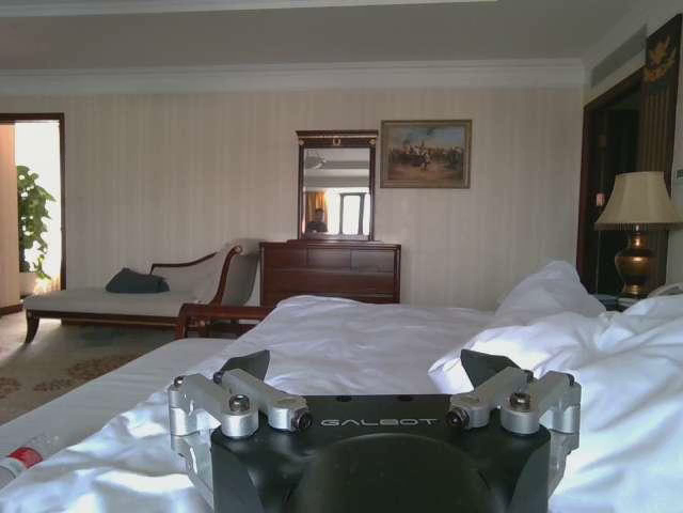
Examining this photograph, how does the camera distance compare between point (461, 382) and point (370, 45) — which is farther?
point (370, 45)

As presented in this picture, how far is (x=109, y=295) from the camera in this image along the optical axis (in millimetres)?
3447

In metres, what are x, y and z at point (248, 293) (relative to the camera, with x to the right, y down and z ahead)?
(-0.815, 0.273, 3.605)

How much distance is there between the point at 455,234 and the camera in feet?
11.808

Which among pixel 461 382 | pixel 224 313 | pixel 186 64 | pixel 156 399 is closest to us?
pixel 461 382

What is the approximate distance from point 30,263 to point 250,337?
4.687 meters

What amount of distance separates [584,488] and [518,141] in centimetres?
360.7

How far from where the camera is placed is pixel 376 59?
3.485m

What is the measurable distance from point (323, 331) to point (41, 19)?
330.2 cm

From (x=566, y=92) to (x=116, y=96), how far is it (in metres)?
3.939

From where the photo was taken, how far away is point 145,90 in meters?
3.797

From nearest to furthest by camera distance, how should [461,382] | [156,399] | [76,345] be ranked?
[461,382] → [156,399] → [76,345]

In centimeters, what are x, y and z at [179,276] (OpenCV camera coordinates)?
(-146.2, 13.2, 375.5)

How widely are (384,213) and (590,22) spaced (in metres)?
1.979

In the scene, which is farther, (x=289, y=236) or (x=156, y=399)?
(x=289, y=236)

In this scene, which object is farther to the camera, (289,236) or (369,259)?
(289,236)

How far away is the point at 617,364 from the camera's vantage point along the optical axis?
367 mm

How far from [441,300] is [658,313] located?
324.1 centimetres

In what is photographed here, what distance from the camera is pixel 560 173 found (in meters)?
3.487

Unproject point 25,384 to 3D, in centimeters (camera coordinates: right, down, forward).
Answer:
(-183.6, 70.8, 240.6)

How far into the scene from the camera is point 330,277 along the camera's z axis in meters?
3.286

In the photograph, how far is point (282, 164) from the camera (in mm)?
3715

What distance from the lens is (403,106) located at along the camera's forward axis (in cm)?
359.1
